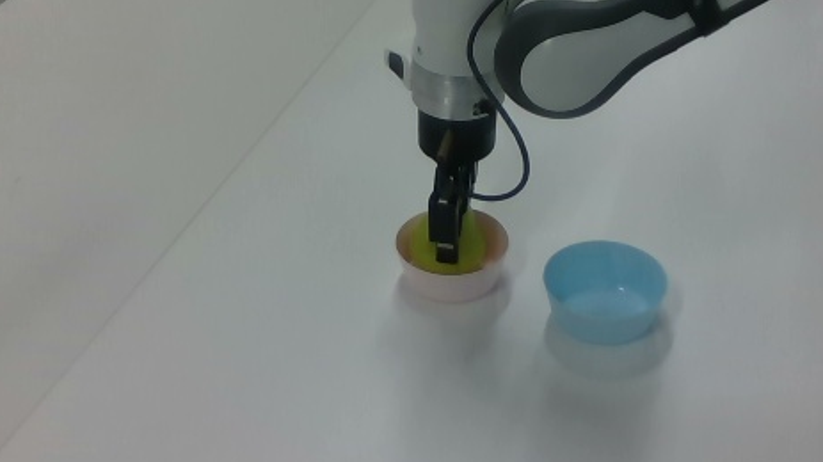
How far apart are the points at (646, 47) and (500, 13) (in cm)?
14.4
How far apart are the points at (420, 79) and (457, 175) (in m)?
0.10
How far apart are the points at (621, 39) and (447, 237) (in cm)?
29.4
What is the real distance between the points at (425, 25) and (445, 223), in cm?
19.4
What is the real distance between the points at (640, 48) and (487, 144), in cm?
22.0
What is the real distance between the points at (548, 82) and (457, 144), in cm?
17.7
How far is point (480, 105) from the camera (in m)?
0.96
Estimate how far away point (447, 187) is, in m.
1.02
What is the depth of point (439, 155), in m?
1.01
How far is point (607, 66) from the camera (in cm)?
82.6
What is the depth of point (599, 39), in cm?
81.7
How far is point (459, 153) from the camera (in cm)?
100.1
